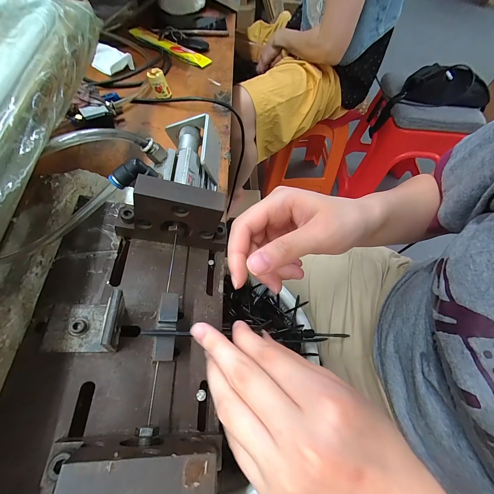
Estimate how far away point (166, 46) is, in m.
0.508
